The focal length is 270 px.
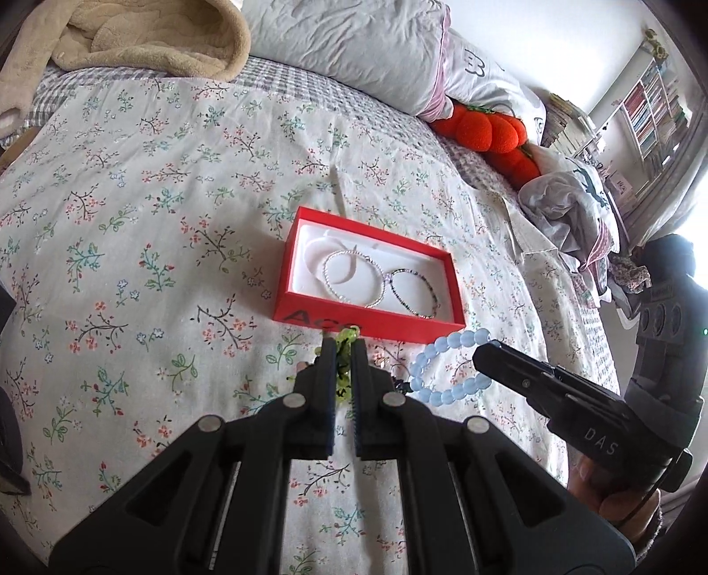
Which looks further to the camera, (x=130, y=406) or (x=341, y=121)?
(x=341, y=121)

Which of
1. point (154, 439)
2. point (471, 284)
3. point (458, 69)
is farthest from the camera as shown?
point (458, 69)

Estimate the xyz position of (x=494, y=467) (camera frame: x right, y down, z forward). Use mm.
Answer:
(35, 44, 50)

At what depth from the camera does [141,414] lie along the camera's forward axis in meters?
0.139

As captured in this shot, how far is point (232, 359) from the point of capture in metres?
0.199

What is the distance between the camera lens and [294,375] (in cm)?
22.1

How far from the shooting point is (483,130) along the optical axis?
67.0 centimetres

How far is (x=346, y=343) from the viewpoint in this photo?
0.118m

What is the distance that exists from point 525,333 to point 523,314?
43mm

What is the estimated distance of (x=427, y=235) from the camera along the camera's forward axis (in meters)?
0.401

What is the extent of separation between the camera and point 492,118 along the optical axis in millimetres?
674

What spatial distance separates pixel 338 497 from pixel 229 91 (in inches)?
20.89

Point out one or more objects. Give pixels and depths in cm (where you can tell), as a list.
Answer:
- red box (376, 320): 23.5 cm
- green beaded bracelet (342, 356)
- floral bed cover (154, 265): 19.6 cm
- beige blanket (145, 39)
- pale beaded bracelet (351, 278)
- light blue bead bracelet (438, 367)

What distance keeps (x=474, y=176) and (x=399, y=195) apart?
352mm

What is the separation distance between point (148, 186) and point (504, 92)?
1045mm

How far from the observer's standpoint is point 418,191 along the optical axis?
0.469m

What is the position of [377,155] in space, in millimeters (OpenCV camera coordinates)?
(42, -226, 432)
